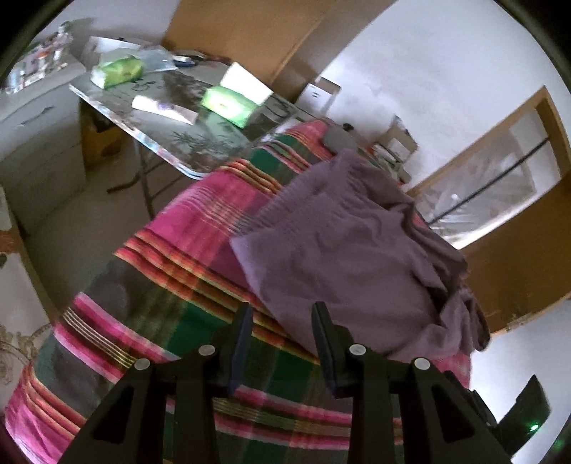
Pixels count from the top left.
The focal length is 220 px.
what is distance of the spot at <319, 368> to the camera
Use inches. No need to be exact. approximately 7 inches
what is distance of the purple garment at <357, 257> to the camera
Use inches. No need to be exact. approximately 9 inches
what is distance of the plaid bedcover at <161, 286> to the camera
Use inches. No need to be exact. approximately 5 inches
